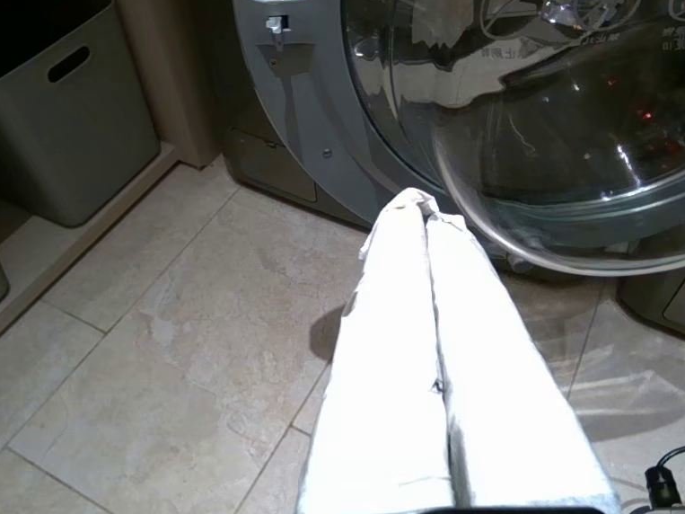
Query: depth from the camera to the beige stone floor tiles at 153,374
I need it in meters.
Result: 0.898 meters
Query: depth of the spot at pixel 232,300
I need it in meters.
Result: 0.974 meters
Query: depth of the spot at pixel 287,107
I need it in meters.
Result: 0.448 meters
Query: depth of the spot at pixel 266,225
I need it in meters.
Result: 1.070 meters
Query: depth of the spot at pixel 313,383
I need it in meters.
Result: 0.874 meters
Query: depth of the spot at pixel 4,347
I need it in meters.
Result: 0.940 meters
